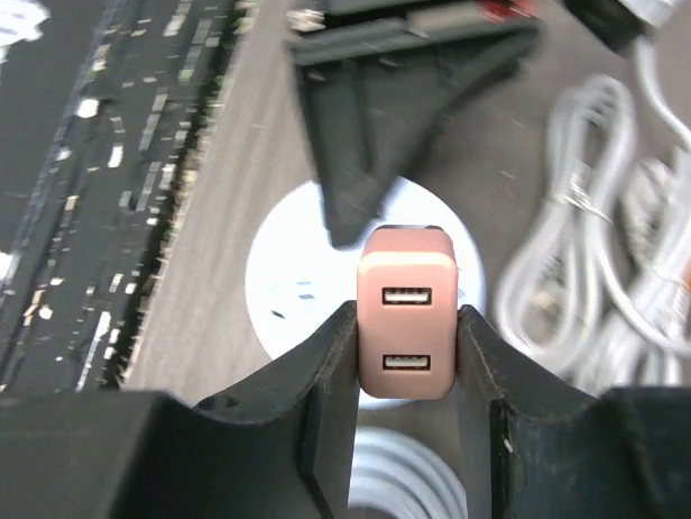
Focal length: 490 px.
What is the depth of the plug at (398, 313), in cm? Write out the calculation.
Real size ≈ 2.5 cm
Endpoints: (357, 313), (458, 313)
Size in the image = 458 - 357 = 101 px
Depth = focal length · real size / size in the image = 490 · 2.5 / 101 = 12.1 cm
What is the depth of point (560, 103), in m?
0.304
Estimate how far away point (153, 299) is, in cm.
25.1
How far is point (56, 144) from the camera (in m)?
0.259
